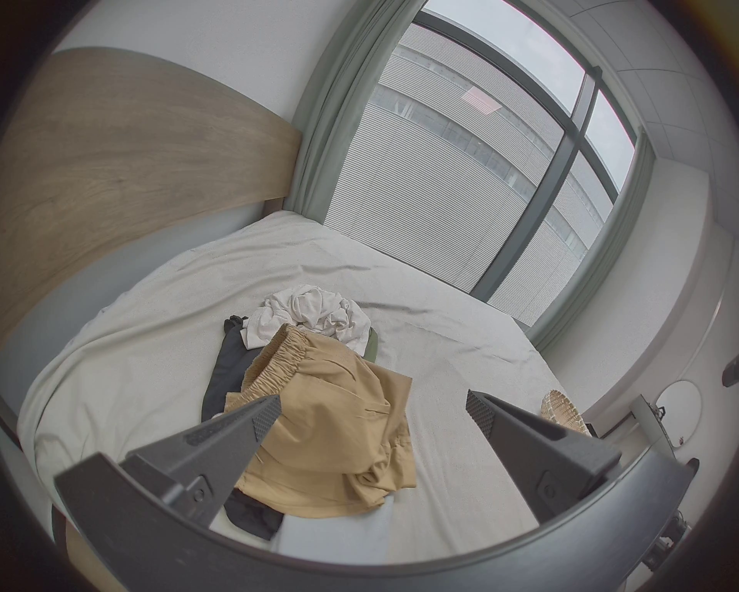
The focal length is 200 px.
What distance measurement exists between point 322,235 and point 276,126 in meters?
0.58

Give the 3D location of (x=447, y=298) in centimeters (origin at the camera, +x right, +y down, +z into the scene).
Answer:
(45.8, 1.3, 111.7)

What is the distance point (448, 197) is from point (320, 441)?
145.9cm

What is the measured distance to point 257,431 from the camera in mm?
68

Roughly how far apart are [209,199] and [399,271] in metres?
0.92

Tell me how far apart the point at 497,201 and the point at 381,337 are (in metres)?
1.37

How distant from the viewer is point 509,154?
1.04m

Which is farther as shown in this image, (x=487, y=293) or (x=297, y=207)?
(x=487, y=293)

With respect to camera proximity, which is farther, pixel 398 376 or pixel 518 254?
pixel 518 254

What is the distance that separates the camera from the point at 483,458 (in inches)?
13.90

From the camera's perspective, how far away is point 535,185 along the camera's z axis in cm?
112.8

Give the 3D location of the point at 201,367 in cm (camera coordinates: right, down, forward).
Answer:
(-28.9, 12.4, 26.8)

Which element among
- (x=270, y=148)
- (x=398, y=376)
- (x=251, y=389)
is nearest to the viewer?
(x=251, y=389)

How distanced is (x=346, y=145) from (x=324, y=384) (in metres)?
1.21

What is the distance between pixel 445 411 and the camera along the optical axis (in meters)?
0.44

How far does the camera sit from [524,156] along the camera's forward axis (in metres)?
1.03

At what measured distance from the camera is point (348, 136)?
3.029 feet

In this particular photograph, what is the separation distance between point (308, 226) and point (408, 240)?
0.70 metres

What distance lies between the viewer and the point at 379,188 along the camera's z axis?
1203 millimetres

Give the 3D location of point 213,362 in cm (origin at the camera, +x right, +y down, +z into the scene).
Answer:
(-27.7, 11.9, 28.9)

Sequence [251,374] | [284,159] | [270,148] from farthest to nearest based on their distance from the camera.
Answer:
1. [284,159]
2. [270,148]
3. [251,374]

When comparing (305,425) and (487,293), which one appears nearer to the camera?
(305,425)

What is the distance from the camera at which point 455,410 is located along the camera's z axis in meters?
0.46
